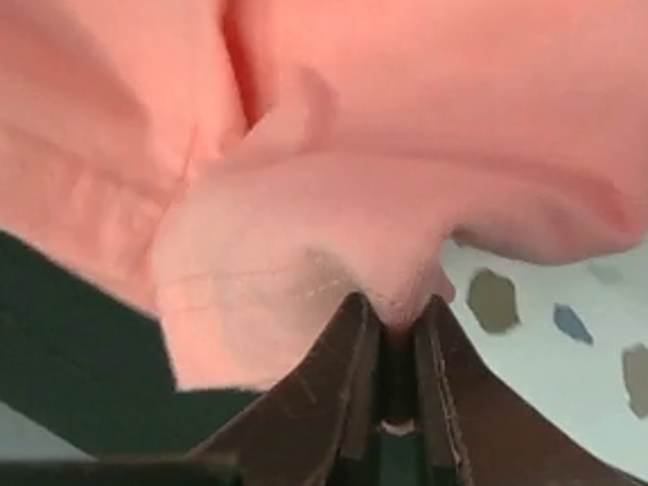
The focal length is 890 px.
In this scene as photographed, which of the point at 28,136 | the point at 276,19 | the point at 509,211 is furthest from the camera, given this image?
the point at 28,136

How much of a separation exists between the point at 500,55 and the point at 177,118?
92 millimetres

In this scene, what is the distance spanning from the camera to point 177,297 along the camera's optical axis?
0.198m

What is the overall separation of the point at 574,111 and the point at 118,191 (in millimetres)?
122

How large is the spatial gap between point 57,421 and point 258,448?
0.983 feet

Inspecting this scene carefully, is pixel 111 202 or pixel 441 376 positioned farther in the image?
pixel 111 202

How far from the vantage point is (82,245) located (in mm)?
233

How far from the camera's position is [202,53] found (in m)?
0.217

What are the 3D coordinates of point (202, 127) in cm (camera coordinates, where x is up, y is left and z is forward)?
(2.9, 3.0, 22.4)

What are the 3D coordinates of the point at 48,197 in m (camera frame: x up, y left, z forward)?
(0.012, 0.070, 0.235)

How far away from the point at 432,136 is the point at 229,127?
0.201 ft

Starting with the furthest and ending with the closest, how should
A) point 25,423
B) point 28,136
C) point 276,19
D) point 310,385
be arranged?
point 25,423 → point 28,136 → point 276,19 → point 310,385

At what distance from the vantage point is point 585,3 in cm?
15.7

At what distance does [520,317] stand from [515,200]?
0.069 metres

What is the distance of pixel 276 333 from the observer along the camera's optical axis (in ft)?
0.605

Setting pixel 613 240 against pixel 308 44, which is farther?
pixel 308 44

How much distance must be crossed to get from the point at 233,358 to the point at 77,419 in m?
0.183

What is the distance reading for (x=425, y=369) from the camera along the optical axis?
0.111m

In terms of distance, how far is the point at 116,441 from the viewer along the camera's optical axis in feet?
1.133

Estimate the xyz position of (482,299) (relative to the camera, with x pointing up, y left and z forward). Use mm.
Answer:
(-14, -40, 221)

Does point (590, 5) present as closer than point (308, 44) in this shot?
Yes

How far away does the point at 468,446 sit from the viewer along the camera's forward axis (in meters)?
0.084

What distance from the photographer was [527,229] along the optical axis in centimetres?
15.6
